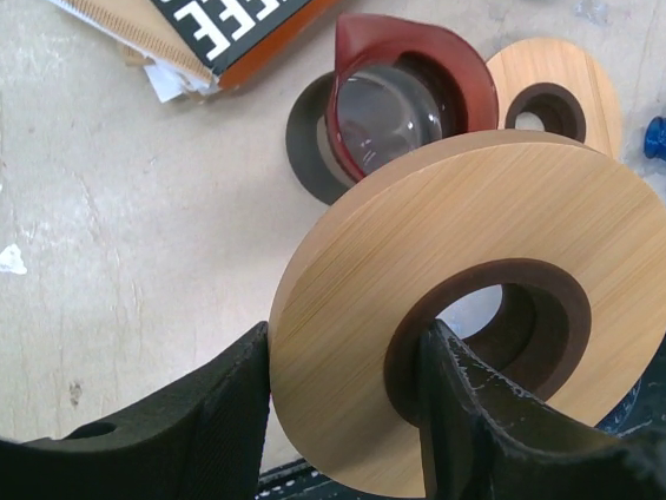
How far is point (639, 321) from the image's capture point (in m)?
0.136

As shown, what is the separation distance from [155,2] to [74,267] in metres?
0.158

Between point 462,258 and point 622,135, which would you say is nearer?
point 462,258

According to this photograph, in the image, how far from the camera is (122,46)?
11.33 inches

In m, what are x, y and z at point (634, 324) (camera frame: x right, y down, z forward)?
(0.086, 0.021, 0.136)

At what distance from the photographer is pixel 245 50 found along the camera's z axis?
0.872ft

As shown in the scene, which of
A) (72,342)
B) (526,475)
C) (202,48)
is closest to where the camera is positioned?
(526,475)

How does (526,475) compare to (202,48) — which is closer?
(526,475)

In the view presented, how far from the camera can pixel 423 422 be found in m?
0.131

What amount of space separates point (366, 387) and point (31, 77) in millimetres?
278

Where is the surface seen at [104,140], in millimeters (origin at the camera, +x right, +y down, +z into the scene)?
(-133, -64, 308)

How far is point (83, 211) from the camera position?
1.019ft

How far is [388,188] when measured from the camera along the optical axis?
108 millimetres

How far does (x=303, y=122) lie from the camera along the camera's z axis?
0.319 metres

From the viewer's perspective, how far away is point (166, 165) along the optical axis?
1.034 ft

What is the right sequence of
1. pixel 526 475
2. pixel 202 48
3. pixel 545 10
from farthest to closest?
pixel 545 10, pixel 202 48, pixel 526 475

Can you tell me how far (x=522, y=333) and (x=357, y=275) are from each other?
6.5cm

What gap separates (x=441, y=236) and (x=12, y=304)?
28.9 centimetres

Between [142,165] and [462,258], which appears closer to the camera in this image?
[462,258]

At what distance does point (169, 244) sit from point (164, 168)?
46 mm

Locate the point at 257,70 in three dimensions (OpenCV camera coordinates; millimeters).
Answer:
(-46, -111, 317)

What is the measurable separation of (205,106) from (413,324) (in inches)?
9.36

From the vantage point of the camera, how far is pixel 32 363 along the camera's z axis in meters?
0.315
